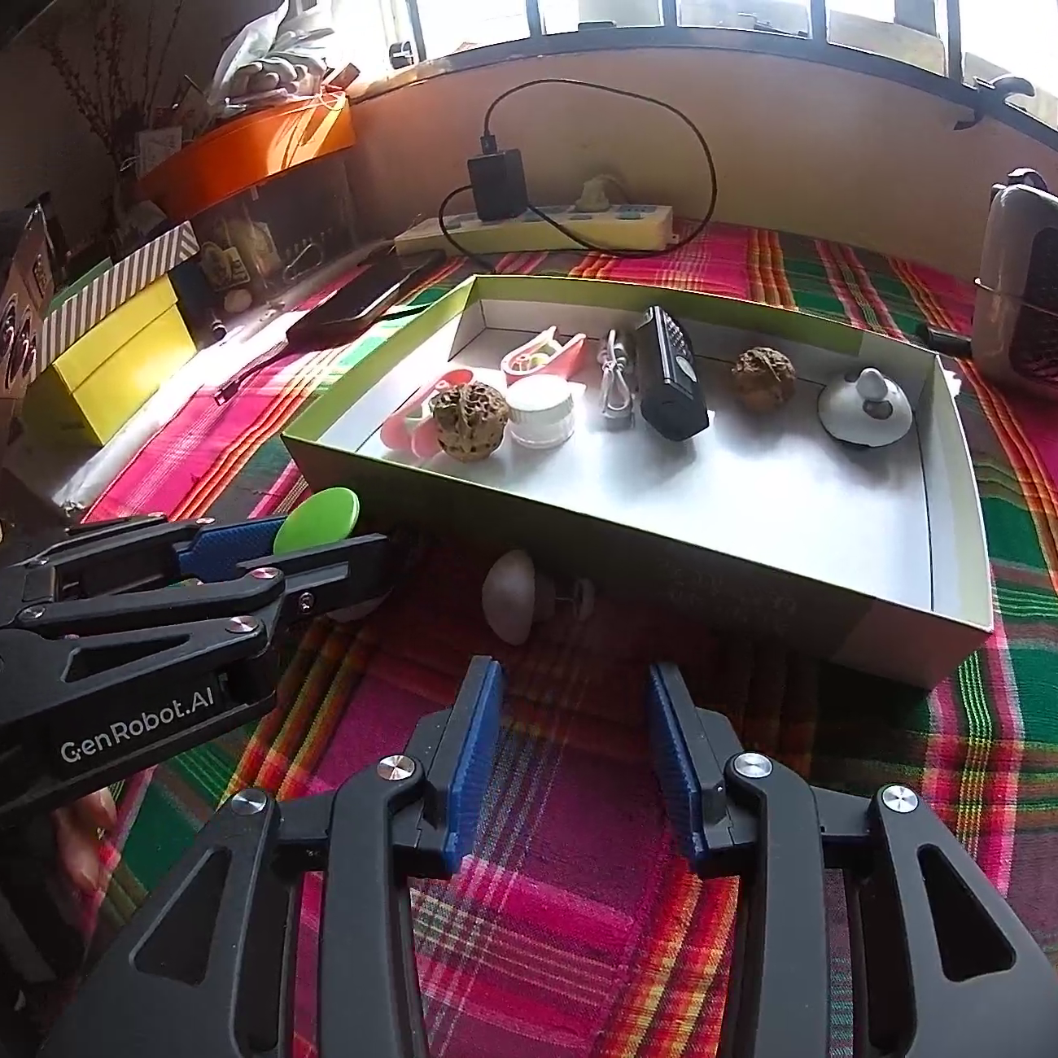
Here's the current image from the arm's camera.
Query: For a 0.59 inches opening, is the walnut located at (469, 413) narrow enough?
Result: no
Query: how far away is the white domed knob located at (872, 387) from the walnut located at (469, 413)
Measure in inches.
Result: 6.3 inches
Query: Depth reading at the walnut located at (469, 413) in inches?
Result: 6.8 inches
